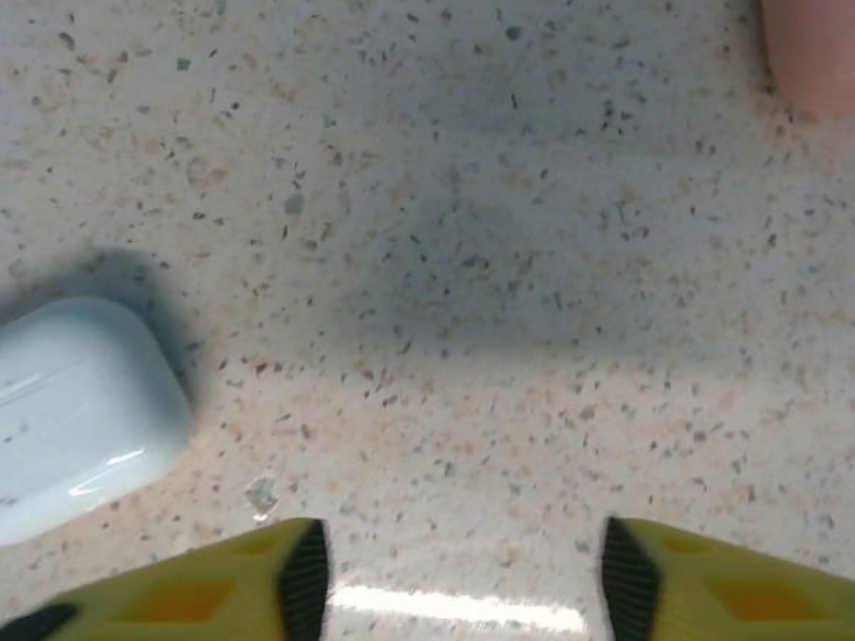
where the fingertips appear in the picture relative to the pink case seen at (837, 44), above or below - below
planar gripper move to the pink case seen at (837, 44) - right by 7.3 cm, up by 7.6 cm
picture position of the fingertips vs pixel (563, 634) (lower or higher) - higher
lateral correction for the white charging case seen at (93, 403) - left by 7.7 cm
